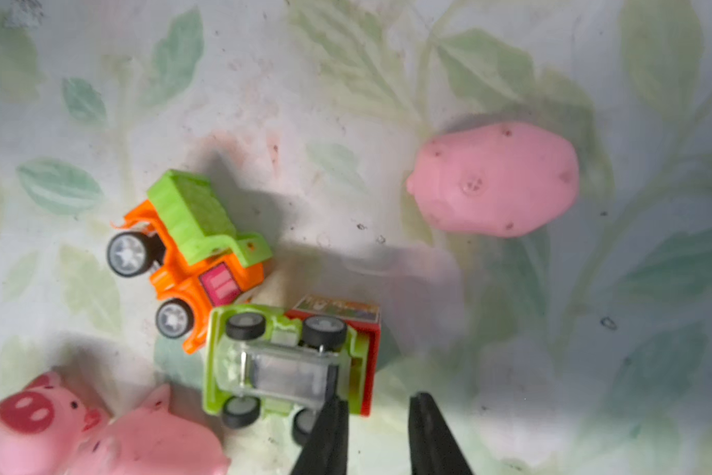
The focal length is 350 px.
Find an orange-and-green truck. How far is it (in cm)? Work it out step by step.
Position in the image: (177, 239)
Opposite edges: (134, 208), (231, 302)
Apparent span = √((231 - 134)² + (302 - 208)²) = 135 px
True span ≈ 4.2 cm
Depth = focal length × true span / apparent span = 350 × 4.2 / 135 = 10.9 cm
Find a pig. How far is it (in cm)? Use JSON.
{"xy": [16, 449], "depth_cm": 11.2}
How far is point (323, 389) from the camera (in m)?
0.097
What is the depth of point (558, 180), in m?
0.092
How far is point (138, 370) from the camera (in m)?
0.138
